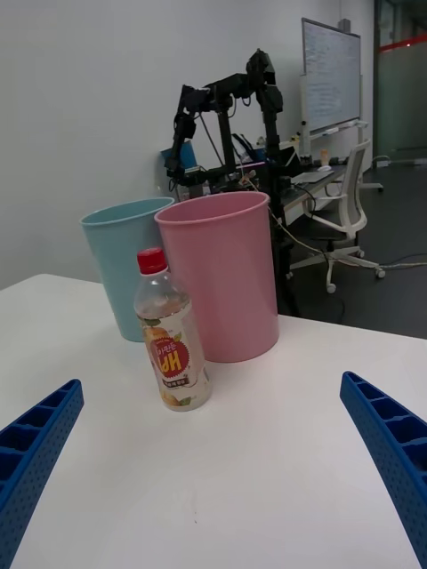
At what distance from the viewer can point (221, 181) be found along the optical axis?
1.36 m

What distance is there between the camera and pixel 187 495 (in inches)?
13.37

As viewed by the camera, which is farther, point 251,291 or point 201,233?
point 251,291

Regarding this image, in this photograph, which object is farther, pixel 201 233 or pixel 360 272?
pixel 360 272

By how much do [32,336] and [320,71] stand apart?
3.62 meters

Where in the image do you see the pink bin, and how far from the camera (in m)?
[221,272], 0.457 m

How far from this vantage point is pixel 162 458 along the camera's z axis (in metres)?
0.38

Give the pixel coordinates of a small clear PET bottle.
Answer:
(173,345)

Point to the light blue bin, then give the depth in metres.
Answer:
(117,258), 0.549 metres

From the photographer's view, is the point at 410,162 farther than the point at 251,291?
Yes

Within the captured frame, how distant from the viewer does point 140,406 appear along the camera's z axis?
468mm

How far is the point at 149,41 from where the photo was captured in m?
1.96

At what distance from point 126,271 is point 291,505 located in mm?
390

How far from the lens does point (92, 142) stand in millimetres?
1749

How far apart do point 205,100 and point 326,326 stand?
29.74 inches

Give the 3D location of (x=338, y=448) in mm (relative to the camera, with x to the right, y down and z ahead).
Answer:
(133, 167, 358)

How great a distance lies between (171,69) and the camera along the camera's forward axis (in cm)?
210.8

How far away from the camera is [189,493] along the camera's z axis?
340mm

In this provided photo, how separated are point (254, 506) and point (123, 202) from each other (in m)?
1.84

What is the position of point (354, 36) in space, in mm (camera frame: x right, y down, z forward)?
(1640, -2845, 3908)
